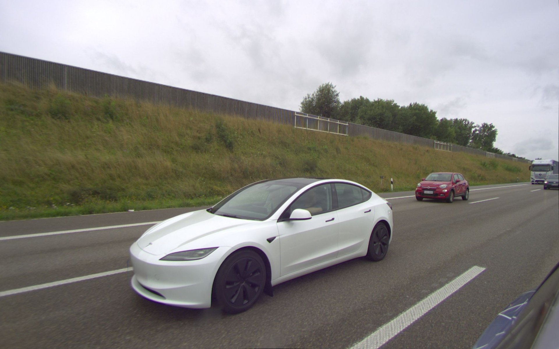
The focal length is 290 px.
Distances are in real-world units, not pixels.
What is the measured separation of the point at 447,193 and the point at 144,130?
18.7 metres

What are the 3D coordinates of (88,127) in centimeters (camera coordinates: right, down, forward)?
(-1118, -251, 1728)

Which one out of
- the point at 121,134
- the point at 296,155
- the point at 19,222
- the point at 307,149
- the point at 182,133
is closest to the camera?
the point at 19,222

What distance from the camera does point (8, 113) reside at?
15.5m

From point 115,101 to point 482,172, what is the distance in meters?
64.8

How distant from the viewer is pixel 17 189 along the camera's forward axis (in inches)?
470

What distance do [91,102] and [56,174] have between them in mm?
7496

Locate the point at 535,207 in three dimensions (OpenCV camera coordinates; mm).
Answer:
(11471, 1555, 12749)

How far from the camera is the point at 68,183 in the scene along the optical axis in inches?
523

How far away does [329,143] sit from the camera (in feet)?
108

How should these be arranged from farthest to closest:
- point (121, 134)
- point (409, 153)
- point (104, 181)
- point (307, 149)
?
point (409, 153)
point (307, 149)
point (121, 134)
point (104, 181)

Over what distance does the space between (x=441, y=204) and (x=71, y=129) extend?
2010 centimetres

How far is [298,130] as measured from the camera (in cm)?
3185

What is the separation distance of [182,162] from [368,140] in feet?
94.9

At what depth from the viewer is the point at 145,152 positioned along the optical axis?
57.1 feet

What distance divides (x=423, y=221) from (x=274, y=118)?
81.3ft

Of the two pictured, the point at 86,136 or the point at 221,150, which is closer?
the point at 86,136

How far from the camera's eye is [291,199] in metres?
5.46

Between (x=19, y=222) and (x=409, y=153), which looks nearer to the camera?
(x=19, y=222)

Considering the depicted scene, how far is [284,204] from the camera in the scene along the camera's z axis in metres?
5.50

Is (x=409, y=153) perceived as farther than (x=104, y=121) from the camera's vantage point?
Yes

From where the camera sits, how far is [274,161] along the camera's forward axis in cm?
2343

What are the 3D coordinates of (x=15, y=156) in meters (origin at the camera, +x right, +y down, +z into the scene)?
(-11.97, -0.66, 13.28)
